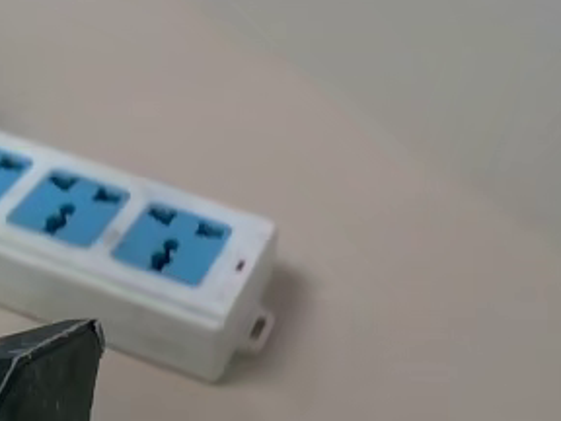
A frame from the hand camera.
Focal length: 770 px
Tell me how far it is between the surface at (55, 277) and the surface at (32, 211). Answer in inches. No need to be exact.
1 inch
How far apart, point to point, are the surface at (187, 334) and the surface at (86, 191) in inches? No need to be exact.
3 inches
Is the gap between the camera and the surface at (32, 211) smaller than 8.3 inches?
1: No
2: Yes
1: No
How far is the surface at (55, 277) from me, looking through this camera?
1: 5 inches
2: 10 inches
2: 10 inches
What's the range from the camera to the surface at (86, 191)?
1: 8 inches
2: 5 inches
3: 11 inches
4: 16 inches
3: 11 inches
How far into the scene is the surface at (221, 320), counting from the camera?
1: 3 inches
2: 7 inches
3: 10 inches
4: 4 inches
3: 10 inches
